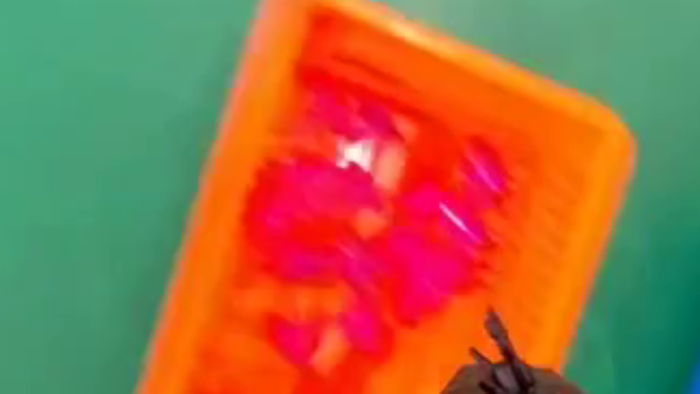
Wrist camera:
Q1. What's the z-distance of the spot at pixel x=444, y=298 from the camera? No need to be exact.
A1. 26 centimetres.

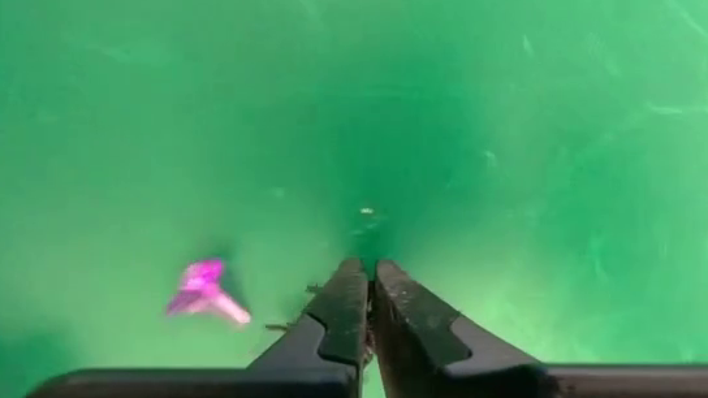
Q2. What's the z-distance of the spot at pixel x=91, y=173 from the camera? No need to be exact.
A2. 12 centimetres.

